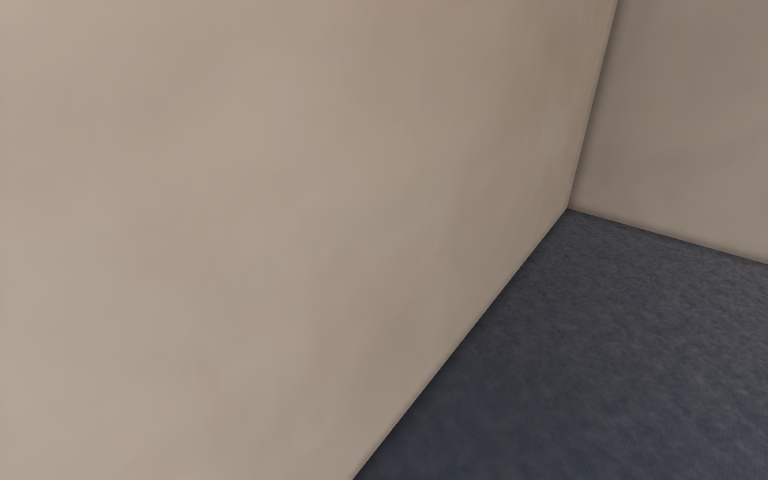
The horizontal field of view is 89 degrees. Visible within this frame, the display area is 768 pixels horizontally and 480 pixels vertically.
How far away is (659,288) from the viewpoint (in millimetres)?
1173

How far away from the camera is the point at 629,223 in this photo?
1433 millimetres

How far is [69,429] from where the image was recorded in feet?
1.043

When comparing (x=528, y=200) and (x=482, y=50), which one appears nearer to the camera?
(x=482, y=50)

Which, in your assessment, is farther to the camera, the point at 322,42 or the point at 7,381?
the point at 322,42

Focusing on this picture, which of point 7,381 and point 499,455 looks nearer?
point 7,381

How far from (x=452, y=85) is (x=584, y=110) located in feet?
2.881

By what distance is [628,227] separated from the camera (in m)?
1.427

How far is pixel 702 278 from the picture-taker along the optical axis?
3.923 feet

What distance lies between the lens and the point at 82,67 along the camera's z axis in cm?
24.9

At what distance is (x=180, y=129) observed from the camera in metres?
0.308

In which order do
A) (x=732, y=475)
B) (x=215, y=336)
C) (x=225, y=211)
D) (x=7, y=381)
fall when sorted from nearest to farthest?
(x=7, y=381) → (x=225, y=211) → (x=215, y=336) → (x=732, y=475)

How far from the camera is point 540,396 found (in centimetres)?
91.7

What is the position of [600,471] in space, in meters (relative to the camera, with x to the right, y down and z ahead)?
(0.429, 0.458, 0.781)

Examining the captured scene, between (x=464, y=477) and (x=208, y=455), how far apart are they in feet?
1.781

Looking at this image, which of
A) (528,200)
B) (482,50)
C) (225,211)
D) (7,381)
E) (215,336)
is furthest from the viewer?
(528,200)

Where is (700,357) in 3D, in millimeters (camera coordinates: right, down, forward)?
(782, 290, 975)

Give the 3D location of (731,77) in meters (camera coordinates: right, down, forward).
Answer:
(0.945, -0.442, 1.072)

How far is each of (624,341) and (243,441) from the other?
0.964m

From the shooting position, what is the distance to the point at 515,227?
1.100 m

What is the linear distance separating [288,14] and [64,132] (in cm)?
20.1

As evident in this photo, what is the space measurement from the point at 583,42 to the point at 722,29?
0.375 metres

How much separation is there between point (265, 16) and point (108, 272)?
0.793 ft
